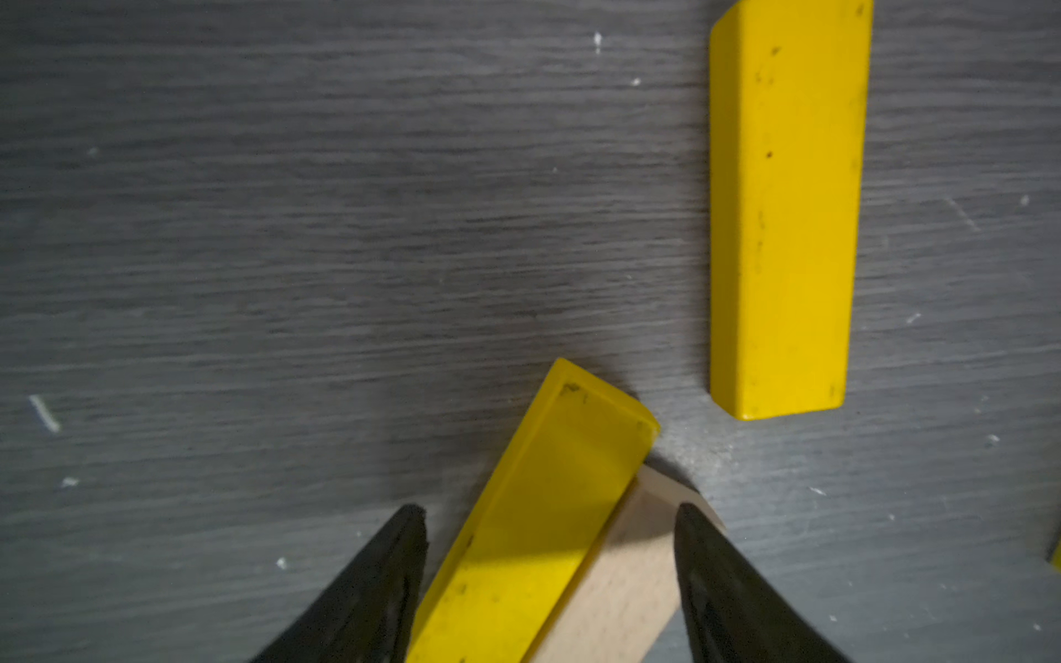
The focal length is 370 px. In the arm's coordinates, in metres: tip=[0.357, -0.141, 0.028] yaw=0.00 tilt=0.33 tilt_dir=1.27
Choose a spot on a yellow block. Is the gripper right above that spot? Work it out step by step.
Yellow block: at (790, 51)
Where the gripper would land: (540, 528)
Gap right in the image ≈ 0.049 m
Gap up in the image ≈ 0.103 m
Image right, in the arm's axes = (cos(yaw), sin(yaw)) = (cos(0.00), sin(0.00)) = (1.000, 0.000)
Image up, in the arm's axes = (-sin(yaw), cos(yaw)) = (0.000, 1.000)
Move = gap right * image right + gap up * image up = 0.049 * (1.000, 0.000) + 0.103 * (0.000, 1.000) = (0.049, 0.103) m
Goal = tip + move = (0.357, -0.141) + (0.049, 0.103) = (0.406, -0.038) m
Length of the move = sqrt(0.049^2 + 0.103^2) = 0.114 m
Lined up (within 0.02 m)? 0.114 >= 0.02, so no
